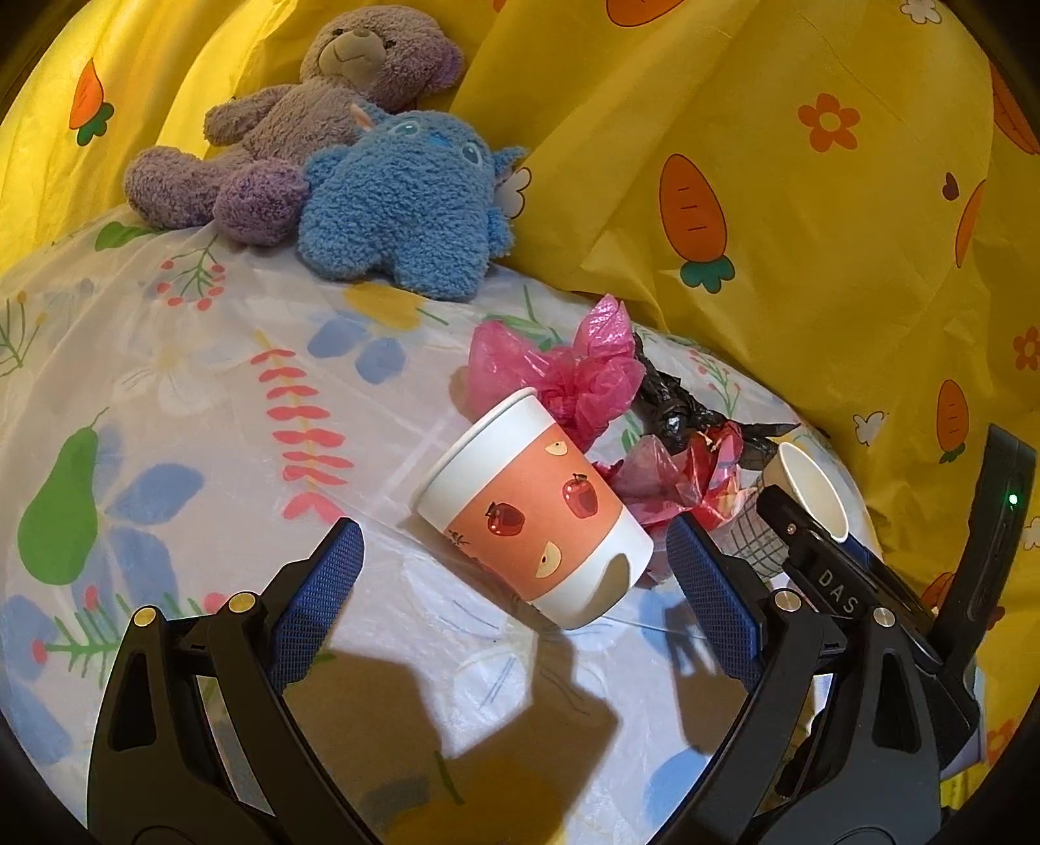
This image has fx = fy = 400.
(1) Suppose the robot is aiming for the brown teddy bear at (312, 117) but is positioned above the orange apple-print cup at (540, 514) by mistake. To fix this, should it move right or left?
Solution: Left.
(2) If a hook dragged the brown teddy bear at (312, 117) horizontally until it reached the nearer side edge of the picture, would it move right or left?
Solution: Left.
